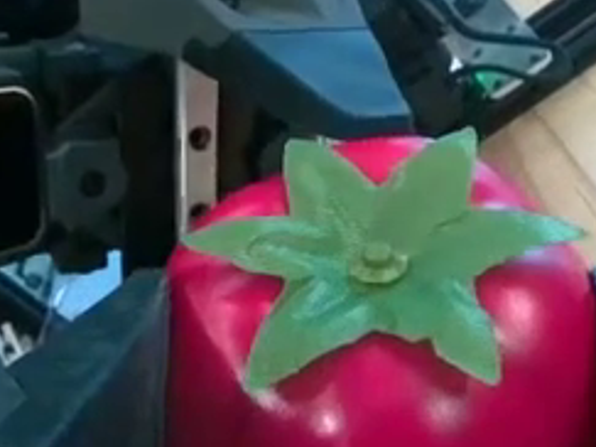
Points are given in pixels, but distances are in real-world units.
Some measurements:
The distance from the spot at pixel (1, 219) to the spot at pixel (212, 256) is 11 centimetres.
From the camera's viewpoint, the closer of the spot at pixel (543, 87) and the spot at pixel (388, 256) is the spot at pixel (388, 256).
From the lens, the spot at pixel (52, 77) is about 20 centimetres away.
Checking the spot at pixel (1, 219) against the spot at pixel (175, 377), the one with less depth is the spot at pixel (175, 377).
The depth of the spot at pixel (212, 256) is 11 centimetres.
In camera coordinates, the spot at pixel (403, 435) has a depth of 9 centimetres.
